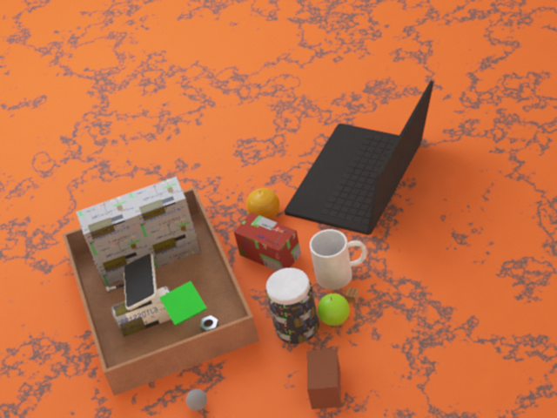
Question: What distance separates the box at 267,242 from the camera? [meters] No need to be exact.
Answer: About 2.3 m.

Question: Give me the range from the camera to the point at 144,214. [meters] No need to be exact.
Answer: About 2.3 m.

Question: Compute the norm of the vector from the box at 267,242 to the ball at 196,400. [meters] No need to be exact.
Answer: About 0.4 m.

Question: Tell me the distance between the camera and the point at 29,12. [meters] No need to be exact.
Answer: About 3.1 m.

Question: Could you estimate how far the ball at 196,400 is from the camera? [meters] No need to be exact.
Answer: About 2.1 m.

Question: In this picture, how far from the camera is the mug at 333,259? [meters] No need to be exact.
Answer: About 2.2 m.

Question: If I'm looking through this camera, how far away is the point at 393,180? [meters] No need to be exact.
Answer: About 2.4 m.

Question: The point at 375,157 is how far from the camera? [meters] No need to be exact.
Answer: About 2.5 m.

